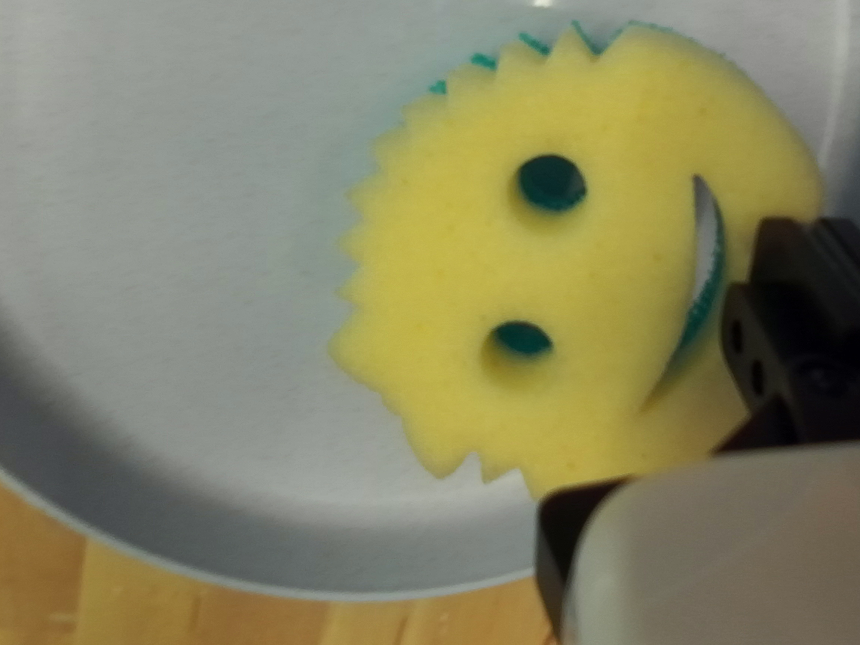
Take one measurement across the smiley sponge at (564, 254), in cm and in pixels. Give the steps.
Real size ≈ 9.8 cm
Edges: (483, 476), (649, 27)
Size in pixels = √((649 − 483)² + (476 − 27)²) = 479 px
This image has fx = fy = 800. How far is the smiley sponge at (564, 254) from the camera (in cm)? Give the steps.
Depth = focal length × real size / size in pixels = 800 × 9.8 / 479 = 16.4 cm
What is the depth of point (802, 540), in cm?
7.0
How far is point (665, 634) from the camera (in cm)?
6.5
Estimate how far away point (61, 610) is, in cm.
22.9
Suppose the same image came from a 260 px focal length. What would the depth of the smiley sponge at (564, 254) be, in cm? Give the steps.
Depth = focal length × real size / size in pixels = 260 × 9.8 / 479 = 5.3 cm
